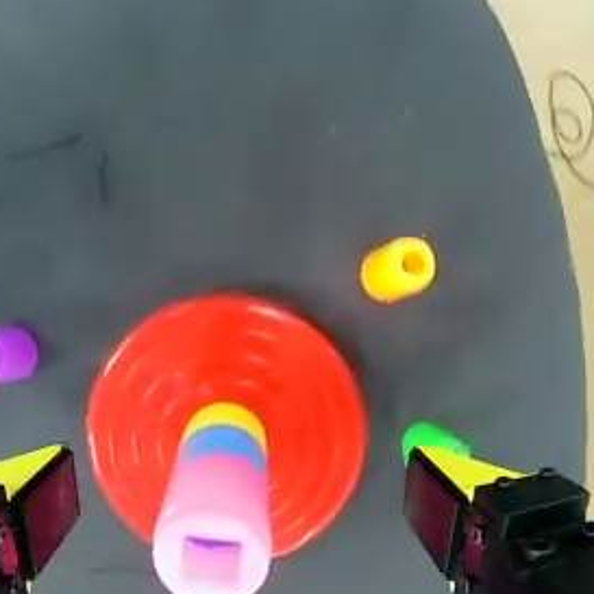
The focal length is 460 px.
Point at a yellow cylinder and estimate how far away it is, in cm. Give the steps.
Pixel: (401, 268)
Opposite edges: (389, 243), (406, 294)
Span in pixels = √((406 - 389)² + (294 - 243)²) = 54 px
Physical span ≈ 3.0 cm
Distance = focal length × physical span / span in pixels = 460 × 3.0 / 54 = 25.6 cm
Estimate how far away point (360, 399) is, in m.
0.265
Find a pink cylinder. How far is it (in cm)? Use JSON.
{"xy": [212, 536], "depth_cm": 12.5}
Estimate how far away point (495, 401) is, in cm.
28.2
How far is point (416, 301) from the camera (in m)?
0.286
